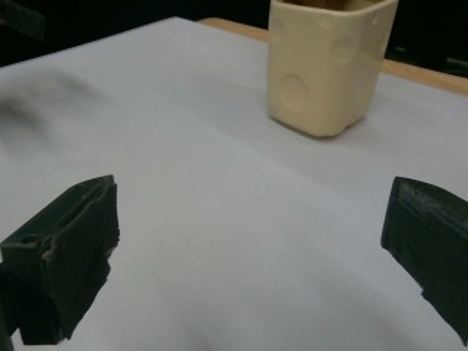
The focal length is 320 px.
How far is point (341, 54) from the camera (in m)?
0.236
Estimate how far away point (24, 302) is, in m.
0.063
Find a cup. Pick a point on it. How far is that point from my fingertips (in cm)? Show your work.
Where the fingertips would meet: at (242, 193), depth ≈ 11.2 cm
Cup: at (326, 66), depth ≈ 24.3 cm
Ahead = object depth − fingertip depth = 24.3 − 11.2 = 13.1 cm
Right of the fingertips ≈ 7.5 cm
Down from the fingertips ≈ -9.0 cm
Straight-line distance = √(ahead² + right² + down²) = √(13.1² + 7.5² + (-9.0)²) = 17.6 cm
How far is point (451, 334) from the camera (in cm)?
16.0
